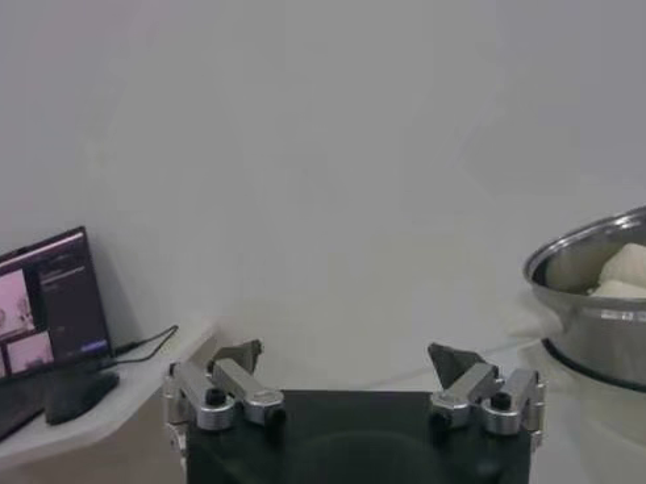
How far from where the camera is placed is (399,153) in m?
0.74

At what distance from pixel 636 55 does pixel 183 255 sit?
0.82 metres

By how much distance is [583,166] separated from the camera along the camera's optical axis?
2.260ft

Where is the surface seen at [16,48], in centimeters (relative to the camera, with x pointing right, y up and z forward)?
(-58.3, 36.8, 82.5)

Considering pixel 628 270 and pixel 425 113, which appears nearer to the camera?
pixel 628 270

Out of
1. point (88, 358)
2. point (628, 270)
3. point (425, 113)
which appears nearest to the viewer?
point (628, 270)

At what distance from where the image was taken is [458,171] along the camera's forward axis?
0.73 metres

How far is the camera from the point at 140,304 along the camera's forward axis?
851mm

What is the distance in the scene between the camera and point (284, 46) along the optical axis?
2.457 ft

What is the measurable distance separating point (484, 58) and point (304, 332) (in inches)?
22.11

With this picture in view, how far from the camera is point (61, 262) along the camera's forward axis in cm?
81.5

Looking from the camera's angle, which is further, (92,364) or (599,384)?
(92,364)

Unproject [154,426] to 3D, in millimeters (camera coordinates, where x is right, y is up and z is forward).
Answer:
(-341, -374, 875)

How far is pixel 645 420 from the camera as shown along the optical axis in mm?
331

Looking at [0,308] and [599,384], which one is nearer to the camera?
[599,384]

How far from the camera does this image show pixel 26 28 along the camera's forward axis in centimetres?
81.7

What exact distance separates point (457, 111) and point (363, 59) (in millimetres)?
179

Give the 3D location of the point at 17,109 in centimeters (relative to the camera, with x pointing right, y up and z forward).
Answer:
(-59.1, 25.6, 84.0)

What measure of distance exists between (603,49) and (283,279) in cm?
64.2

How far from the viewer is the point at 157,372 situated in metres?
0.63

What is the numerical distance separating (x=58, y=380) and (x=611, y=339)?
0.81 meters

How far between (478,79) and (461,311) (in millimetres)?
389

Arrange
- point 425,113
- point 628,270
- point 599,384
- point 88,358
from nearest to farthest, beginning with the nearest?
point 599,384 < point 628,270 < point 425,113 < point 88,358
